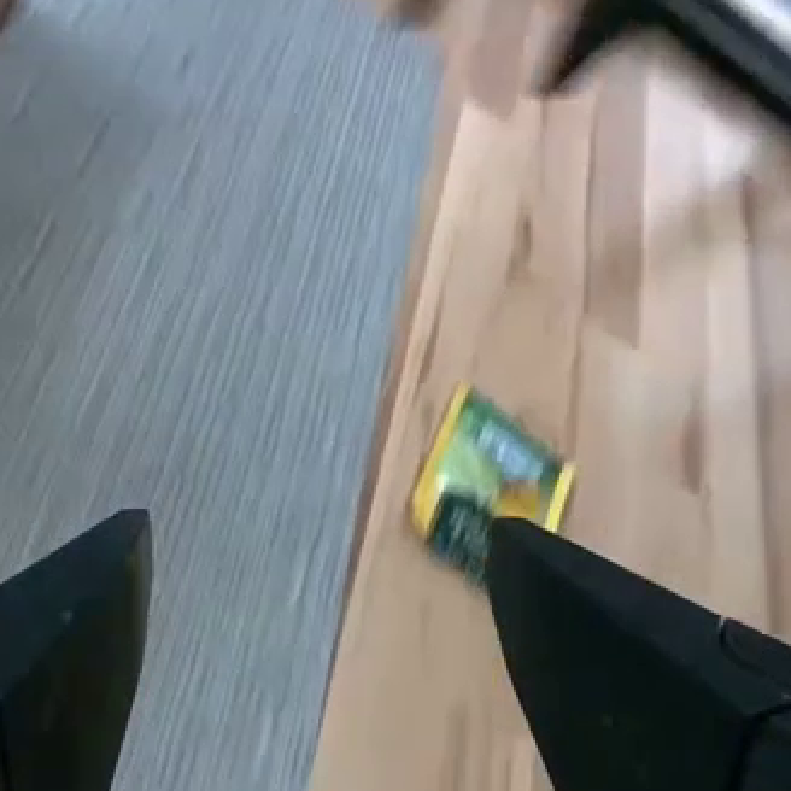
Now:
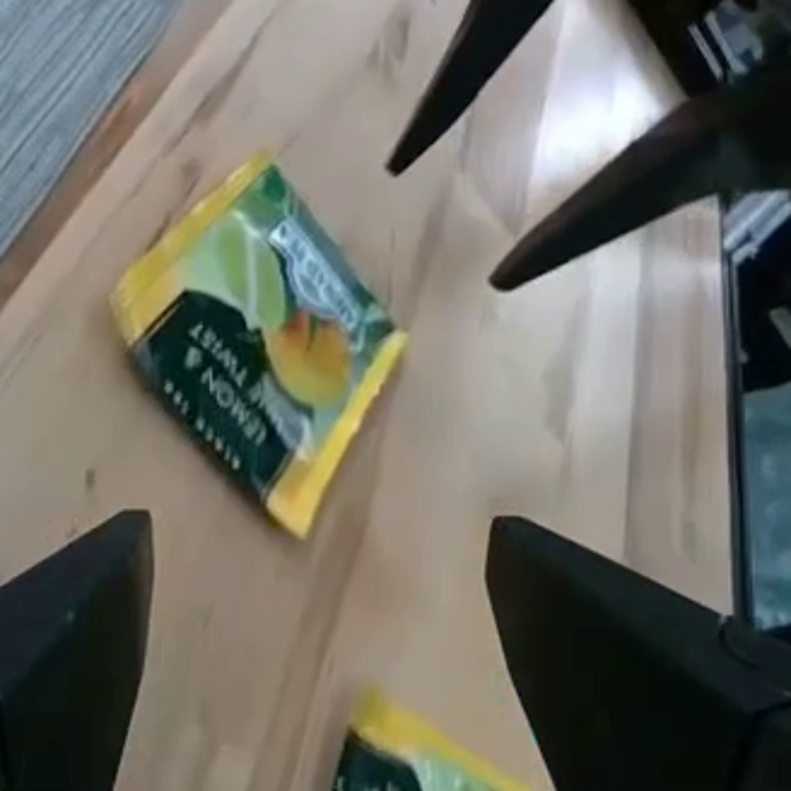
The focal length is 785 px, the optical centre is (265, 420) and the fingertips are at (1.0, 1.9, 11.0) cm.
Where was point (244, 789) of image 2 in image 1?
[534, 766]
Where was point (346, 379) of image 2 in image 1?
[541, 507]
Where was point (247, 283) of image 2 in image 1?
[474, 476]
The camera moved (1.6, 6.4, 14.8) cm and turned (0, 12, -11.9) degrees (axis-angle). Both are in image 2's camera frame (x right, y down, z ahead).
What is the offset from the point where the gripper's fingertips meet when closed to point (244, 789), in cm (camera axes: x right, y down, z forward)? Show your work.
Match in image 1: (534, 766)
Lens distortion: too large to triangulate
Estimated depth ~ 15.2 cm
Right of the camera = (x - centre x) * depth / focal length = (244 - 265) * 15.2 / 785 = -0.4 cm
Down from the camera = (y - centre y) * depth / focal length = (789 - 420) * 15.2 / 785 = 7.1 cm
From the fingertips = (right, down, depth) - fingertips = (-0.4, 7.1, 15.2) - (1.0, 1.9, 11.0) = (-1.4, 5.2, 4.2) cm
Between the fingers? no
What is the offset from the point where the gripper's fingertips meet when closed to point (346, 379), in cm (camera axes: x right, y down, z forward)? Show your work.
Match in image 1: (541, 507)
Lens distortion: small
With the camera's turn undone = (541, 507) rotated by (0, -12, 11.9) degrees = (345, 539)
Disparity in y = 539 - 379 = 160 px
Pixels from centre = 539 - 420 = 119 px
Depth = (focal length * move down - pixels from centre * move ahead) / disparity = (785 * 6.4 - 119 * 14.8) / 160 = (5024 - 1761.2) / 160 = 3262.8 / 160 = 20.4 cm
Right of the camera = (x - centre x) * depth / focal length = (346 - 265) * 20.4 / 785 = 2.1 cm
Down from the camera = (y - centre y) * depth / focal length = (379 - 420) * 20.4 / 785 = -1.1 cm
From the fingertips = (right, down, depth) - fingertips = (2.1, -1.1, 20.4) - (1.0, 1.9, 11.0) = (1.1, -3.0, 9.4) cm
Between the fingers? no
